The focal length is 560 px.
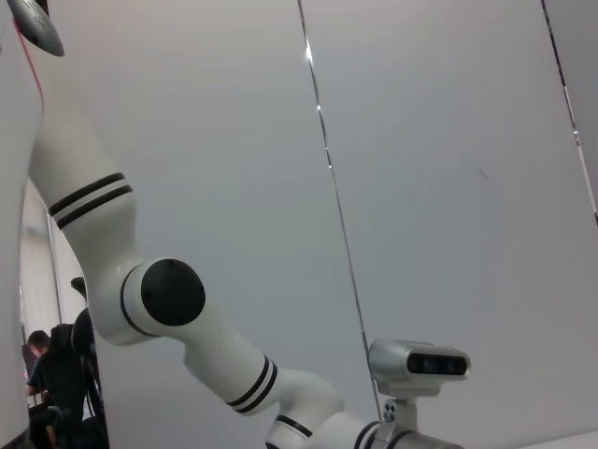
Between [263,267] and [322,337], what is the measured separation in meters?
0.139

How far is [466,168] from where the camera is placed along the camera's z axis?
3.025 feet

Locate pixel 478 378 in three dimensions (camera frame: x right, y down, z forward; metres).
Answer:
(0.269, 0.237, 0.885)

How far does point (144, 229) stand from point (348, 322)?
34.0 centimetres

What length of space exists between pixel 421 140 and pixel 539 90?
8.56 inches

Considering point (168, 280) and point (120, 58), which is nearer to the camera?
point (168, 280)

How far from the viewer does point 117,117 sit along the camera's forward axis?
865 millimetres

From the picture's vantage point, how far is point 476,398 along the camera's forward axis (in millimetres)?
882

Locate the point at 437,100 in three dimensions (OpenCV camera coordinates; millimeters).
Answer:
(217, -205, 932)

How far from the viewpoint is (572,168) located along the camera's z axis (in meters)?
0.934

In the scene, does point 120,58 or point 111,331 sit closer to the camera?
point 111,331

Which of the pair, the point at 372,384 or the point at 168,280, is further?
the point at 372,384

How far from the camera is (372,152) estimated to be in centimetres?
91.0

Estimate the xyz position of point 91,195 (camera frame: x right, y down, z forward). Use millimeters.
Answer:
(-185, -26, 492)

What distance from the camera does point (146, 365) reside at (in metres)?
0.832

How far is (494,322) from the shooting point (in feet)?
2.943

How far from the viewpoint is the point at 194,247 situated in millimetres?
858

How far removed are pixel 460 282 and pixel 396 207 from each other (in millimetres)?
156

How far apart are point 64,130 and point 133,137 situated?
1.248ft

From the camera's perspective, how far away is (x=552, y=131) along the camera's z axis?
93.9 centimetres

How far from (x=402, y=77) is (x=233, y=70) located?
275mm
